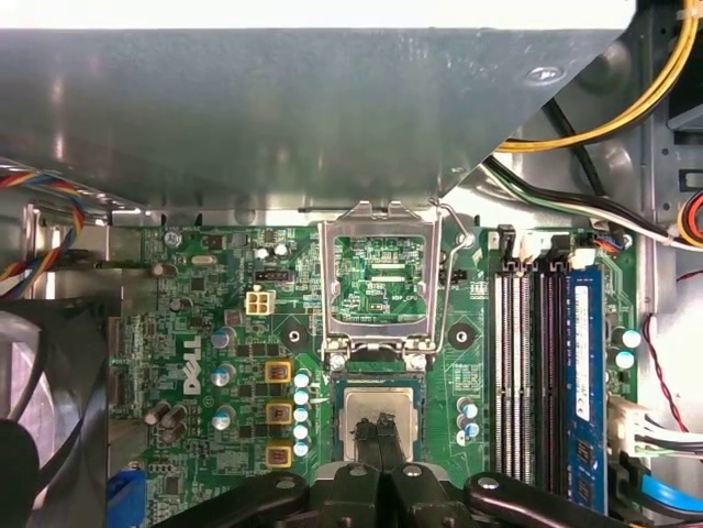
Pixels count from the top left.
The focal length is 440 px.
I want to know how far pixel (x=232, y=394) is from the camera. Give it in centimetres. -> 19.5 cm
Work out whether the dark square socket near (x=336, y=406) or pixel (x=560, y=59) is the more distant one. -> the dark square socket near (x=336, y=406)
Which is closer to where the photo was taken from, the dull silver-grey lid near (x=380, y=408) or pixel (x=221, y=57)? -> pixel (x=221, y=57)
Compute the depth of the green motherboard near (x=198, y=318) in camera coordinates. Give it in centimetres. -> 19.6 cm
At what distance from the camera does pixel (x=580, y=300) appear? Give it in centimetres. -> 17.6 cm
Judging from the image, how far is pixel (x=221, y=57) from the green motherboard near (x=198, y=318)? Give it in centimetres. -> 15.0 cm
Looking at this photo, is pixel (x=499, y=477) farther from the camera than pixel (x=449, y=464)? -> no
